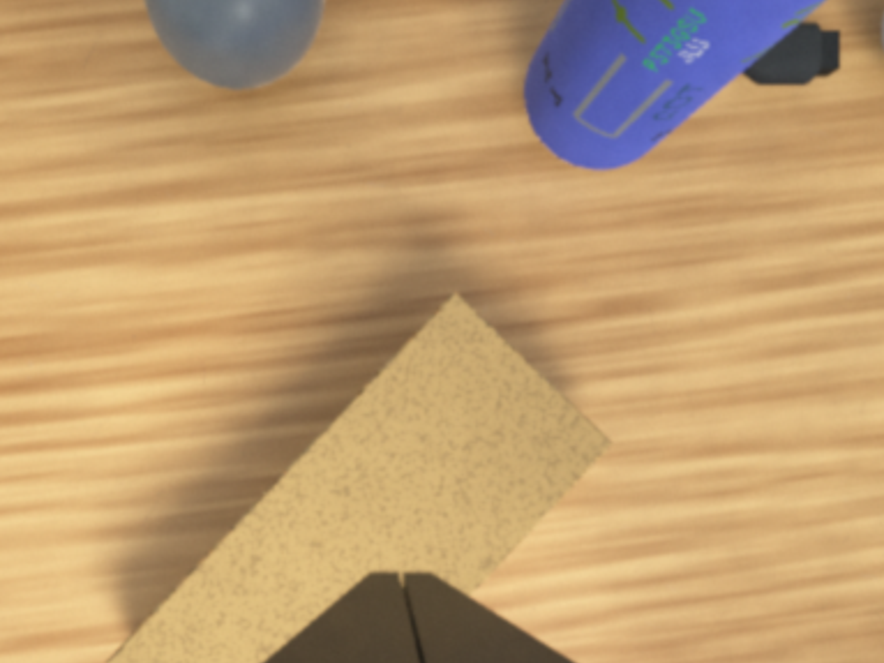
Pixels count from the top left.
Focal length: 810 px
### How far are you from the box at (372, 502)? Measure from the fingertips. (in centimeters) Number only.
8.9

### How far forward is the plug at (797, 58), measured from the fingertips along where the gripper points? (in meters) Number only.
0.145

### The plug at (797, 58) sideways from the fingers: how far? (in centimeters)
right: 14.2

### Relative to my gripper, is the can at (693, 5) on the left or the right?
right

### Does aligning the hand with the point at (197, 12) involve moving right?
no

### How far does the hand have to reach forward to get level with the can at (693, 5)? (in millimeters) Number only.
45

